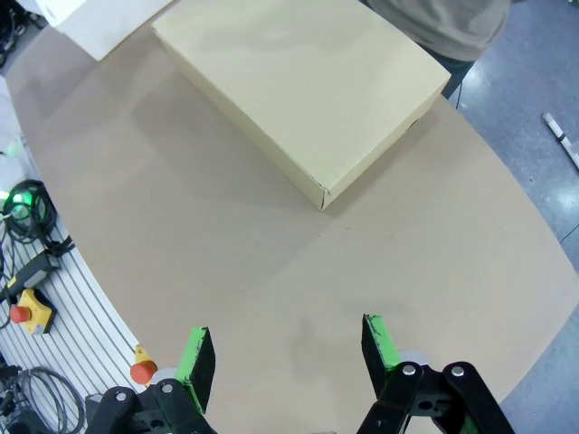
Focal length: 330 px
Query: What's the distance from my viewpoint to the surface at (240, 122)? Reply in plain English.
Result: Its depth is about 41.3 centimetres.
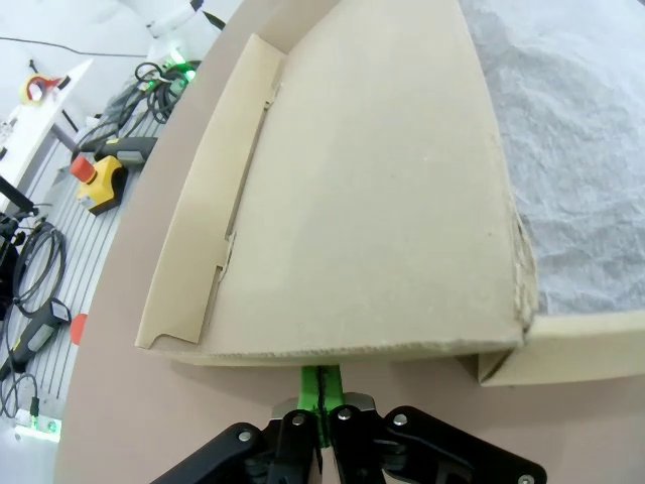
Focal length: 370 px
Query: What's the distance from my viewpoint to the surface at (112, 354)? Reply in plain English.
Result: Its depth is about 26.4 centimetres.
